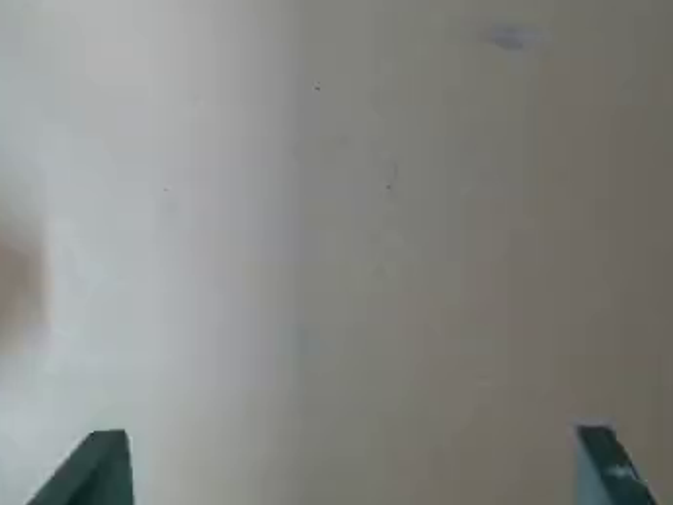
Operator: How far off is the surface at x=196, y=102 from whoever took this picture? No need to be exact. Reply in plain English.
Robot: The distance from the camera to the surface at x=196, y=102 is 0.64 m.
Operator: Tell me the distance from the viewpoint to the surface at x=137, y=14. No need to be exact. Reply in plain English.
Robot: The estimated depth of the surface at x=137, y=14 from the camera is 0.63 m.
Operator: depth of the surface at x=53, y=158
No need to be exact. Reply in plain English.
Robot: Seen from the camera, the surface at x=53, y=158 lies at a depth of 0.66 m.
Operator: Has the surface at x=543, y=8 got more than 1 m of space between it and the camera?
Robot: no
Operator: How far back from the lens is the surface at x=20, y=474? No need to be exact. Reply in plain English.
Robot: The estimated depth of the surface at x=20, y=474 from the camera is 0.71 m.
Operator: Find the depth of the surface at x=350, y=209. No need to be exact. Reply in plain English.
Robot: The surface at x=350, y=209 appears at a camera distance of 0.64 m.
